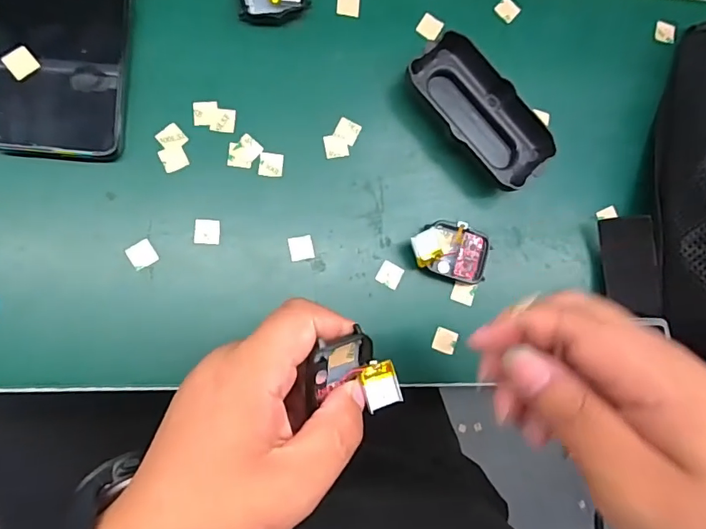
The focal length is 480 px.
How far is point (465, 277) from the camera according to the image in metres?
0.33

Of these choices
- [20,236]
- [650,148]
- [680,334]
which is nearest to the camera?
[20,236]

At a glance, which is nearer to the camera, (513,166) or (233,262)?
(233,262)

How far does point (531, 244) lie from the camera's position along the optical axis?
348 mm

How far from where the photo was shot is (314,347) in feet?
0.72

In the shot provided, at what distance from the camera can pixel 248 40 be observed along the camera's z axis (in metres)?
0.33

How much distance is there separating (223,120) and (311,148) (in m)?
0.06

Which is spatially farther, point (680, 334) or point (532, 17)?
point (532, 17)

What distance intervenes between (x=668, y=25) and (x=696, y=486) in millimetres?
360

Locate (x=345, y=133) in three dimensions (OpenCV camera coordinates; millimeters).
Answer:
(-6, -90, 330)

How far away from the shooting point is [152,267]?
0.30m

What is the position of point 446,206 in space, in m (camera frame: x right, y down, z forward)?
(0.066, -0.041, 0.343)

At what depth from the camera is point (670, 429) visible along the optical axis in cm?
17.9

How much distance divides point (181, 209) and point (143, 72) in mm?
93

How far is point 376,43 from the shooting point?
0.34 metres

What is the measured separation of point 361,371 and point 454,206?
15.8cm

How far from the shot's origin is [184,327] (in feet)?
0.99

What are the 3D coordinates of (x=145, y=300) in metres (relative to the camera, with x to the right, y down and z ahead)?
(-0.131, 0.023, 0.299)

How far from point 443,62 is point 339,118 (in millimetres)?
84

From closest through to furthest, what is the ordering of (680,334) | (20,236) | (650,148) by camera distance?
1. (20,236)
2. (680,334)
3. (650,148)

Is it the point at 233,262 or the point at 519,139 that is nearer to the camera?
the point at 233,262

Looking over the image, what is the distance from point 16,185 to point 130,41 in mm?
115

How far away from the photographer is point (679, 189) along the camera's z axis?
0.34m
